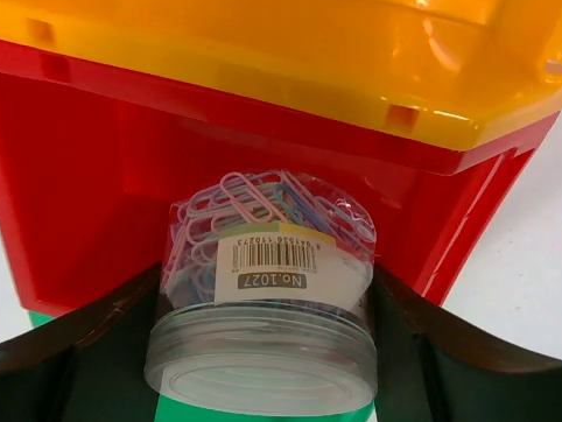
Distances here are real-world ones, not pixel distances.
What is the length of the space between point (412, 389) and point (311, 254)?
3.8 cm

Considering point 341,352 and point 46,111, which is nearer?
point 341,352

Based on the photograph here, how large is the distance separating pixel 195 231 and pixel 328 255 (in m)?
0.034

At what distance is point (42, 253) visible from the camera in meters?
0.181

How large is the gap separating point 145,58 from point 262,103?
0.032 metres

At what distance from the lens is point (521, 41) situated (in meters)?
0.141

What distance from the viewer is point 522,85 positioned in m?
0.129

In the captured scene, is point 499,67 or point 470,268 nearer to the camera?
point 499,67

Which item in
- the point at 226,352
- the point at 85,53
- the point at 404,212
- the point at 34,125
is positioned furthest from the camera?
the point at 404,212

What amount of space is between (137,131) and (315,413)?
0.157 meters

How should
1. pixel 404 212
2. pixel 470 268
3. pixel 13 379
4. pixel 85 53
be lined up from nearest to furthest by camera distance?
pixel 13 379, pixel 85 53, pixel 404 212, pixel 470 268

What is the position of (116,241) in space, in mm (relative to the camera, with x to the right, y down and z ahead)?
(-83, 16, 230)

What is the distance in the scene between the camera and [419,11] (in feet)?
0.550

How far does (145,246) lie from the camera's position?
0.237 meters

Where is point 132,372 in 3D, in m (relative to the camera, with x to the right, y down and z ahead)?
(-0.036, 0.039, 0.108)

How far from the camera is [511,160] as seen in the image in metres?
0.159

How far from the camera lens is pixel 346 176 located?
0.701ft

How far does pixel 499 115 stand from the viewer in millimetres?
116

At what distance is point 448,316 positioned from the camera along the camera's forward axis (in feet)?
0.311

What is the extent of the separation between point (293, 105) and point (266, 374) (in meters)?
0.066

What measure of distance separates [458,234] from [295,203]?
0.089 meters

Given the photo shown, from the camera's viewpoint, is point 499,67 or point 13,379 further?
point 499,67

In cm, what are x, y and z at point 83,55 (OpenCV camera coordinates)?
(-5.2, -4.1, 11.9)
